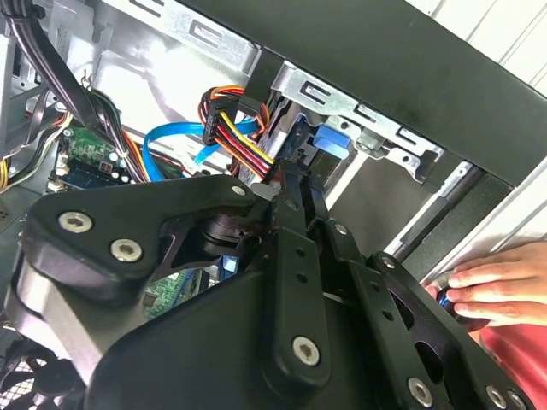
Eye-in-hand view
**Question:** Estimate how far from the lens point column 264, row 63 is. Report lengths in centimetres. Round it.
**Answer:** 13 cm

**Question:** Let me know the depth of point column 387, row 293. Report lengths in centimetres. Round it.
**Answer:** 10 cm

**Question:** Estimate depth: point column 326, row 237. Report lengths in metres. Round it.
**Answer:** 0.12 m

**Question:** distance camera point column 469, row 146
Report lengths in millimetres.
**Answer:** 145 mm

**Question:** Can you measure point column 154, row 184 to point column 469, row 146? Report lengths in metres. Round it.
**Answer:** 0.13 m

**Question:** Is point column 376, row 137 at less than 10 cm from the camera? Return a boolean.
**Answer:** False

